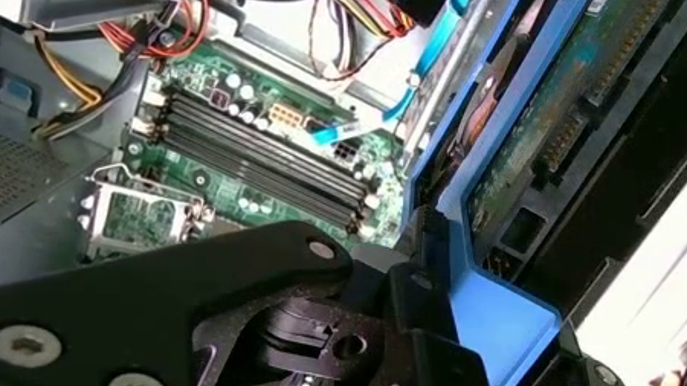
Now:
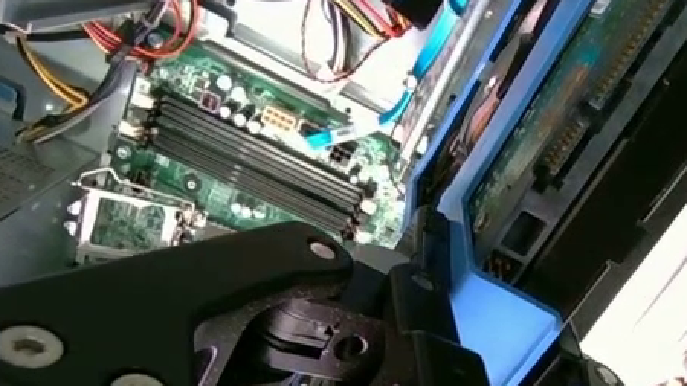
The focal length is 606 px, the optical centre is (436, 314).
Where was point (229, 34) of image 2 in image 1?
[238, 34]
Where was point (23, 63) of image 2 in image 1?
[41, 62]
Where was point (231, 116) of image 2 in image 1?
[239, 113]
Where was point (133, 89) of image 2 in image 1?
[145, 87]
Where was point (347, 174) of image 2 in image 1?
[351, 170]
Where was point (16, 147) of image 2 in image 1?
[32, 143]
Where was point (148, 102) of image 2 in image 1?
[160, 100]
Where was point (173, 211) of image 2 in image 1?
[182, 206]
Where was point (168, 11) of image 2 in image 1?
[180, 11]
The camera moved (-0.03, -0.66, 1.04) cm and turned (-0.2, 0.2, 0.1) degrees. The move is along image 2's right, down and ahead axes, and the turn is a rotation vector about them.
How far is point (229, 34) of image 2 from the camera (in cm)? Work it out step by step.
Same point in image 1: (238, 34)
Lens distortion: small
Corrected for the turn = (238, 34) rotated by (0.2, -0.2, -0.1) degrees = (235, 31)
Shift in x = 235 − 229 = 6 px, too small to triangulate
Estimated depth ≈ 35.2 cm
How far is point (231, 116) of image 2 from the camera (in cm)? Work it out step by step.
Same point in image 1: (239, 113)
Lens distortion: small
Corrected for the turn = (239, 113) rotated by (0.2, -0.2, -0.1) degrees = (236, 111)
Shift in x = 236 − 231 = 5 px, too small to triangulate
Estimated depth ≈ 36.0 cm
